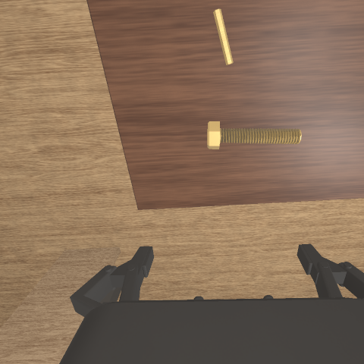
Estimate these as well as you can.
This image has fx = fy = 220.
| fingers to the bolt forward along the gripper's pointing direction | 14.4 centimeters |
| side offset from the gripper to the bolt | 3.9 centimeters right |
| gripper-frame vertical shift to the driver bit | 16.3 centimeters up |
